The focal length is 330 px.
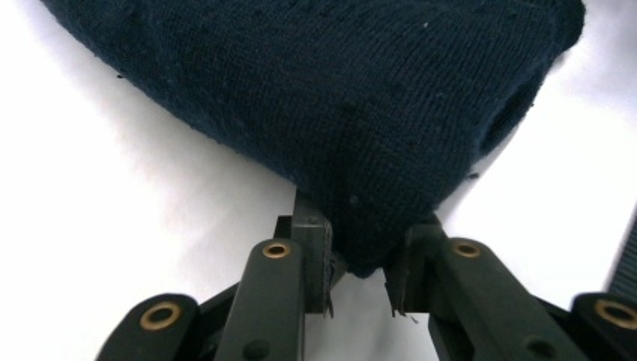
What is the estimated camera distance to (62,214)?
0.140m

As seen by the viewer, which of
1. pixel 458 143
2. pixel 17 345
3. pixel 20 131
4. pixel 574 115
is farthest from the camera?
pixel 574 115

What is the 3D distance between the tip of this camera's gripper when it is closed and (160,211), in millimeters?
86

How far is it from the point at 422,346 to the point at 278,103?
0.116 meters

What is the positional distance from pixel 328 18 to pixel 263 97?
2.4cm

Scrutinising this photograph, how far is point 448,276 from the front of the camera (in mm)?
66

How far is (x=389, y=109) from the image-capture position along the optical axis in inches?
2.83

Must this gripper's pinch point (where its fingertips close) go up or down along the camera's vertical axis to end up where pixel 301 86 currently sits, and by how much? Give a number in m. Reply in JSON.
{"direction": "up", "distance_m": 0.030}

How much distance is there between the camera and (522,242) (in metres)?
0.150

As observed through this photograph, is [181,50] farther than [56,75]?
No

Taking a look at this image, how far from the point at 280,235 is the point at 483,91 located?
6.0 cm

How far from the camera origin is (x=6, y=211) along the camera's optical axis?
0.138m

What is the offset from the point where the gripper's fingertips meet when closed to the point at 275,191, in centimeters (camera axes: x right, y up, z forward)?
(-3.0, 0.2, 3.8)

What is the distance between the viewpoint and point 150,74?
0.100 meters

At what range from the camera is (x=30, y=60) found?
16.9 cm

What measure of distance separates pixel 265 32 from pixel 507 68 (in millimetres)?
58

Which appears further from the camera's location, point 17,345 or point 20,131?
point 20,131

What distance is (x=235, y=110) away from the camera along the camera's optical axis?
8.8cm

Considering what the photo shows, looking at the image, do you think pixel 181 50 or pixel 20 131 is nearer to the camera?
pixel 181 50

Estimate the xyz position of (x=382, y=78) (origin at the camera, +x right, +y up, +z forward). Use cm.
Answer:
(1.4, 2.3, 7.3)

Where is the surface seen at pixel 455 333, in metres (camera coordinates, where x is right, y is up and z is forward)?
(0.029, -0.032, 0.069)

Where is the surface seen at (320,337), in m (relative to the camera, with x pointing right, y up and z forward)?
(0.001, -0.064, 0.133)

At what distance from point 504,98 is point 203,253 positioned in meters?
0.123

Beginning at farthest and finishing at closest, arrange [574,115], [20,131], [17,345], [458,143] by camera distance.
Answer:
1. [574,115]
2. [20,131]
3. [17,345]
4. [458,143]

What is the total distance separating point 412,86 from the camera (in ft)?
0.236

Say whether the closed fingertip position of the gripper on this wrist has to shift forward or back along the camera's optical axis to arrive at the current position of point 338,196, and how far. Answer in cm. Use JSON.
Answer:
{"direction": "back", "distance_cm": 3.2}

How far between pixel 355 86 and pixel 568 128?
0.161 m
